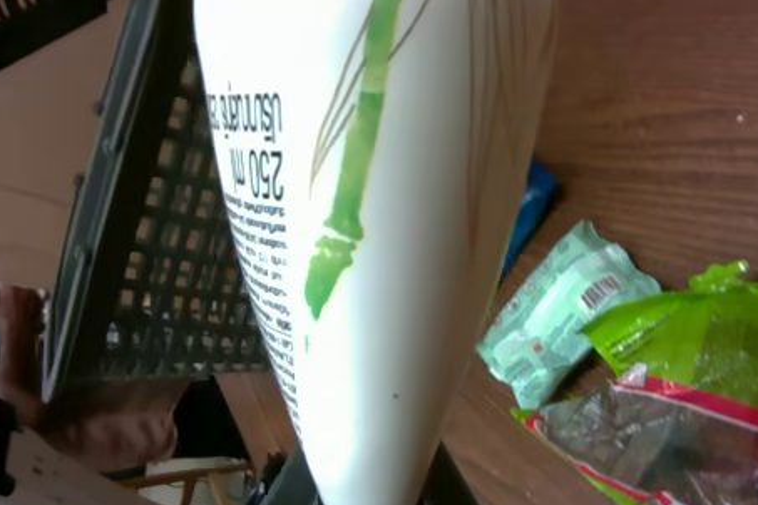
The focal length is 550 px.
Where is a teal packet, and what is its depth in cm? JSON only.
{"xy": [584, 280], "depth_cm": 34.1}
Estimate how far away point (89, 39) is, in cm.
86.7
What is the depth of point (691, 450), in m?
0.256
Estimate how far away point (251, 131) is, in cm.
6.6
